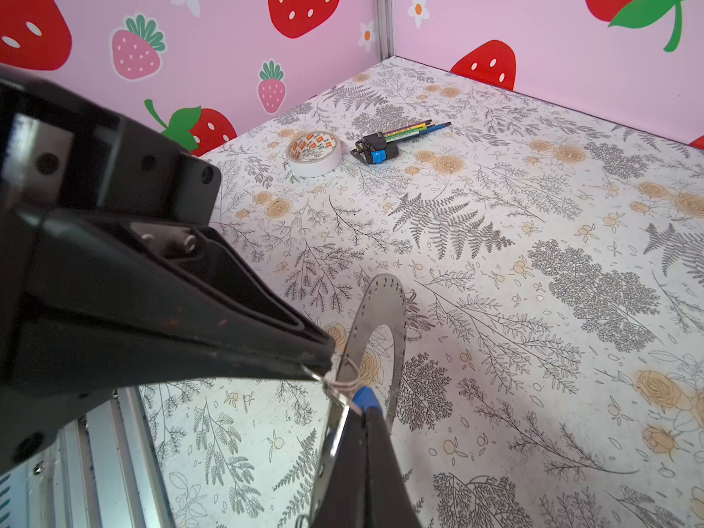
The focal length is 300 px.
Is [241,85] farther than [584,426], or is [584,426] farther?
[241,85]

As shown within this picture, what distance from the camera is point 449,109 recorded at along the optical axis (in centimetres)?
53.1

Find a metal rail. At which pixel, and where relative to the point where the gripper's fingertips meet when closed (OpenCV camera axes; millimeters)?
(100, 449), offset (-234, 111, 193)

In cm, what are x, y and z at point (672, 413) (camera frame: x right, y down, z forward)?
(25.1, 11.0, 22.2)

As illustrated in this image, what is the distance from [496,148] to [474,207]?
5.33 inches

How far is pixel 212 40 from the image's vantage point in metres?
0.544

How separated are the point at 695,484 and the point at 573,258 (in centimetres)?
18.9

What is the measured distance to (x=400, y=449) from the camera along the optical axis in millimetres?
243

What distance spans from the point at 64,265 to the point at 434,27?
776mm

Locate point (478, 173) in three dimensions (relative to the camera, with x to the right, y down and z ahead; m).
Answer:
(0.184, -0.123, 0.419)

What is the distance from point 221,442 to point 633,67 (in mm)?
693

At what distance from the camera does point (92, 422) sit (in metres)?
0.304

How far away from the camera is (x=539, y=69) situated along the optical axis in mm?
511

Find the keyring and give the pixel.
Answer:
(356,385)

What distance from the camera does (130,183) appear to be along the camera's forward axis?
10.4 centimetres

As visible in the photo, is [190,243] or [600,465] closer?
[190,243]

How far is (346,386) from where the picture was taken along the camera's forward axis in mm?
110

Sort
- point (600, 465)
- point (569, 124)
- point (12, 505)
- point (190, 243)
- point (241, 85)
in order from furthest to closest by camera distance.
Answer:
1. point (241, 85)
2. point (569, 124)
3. point (12, 505)
4. point (600, 465)
5. point (190, 243)

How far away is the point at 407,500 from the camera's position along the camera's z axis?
62 mm
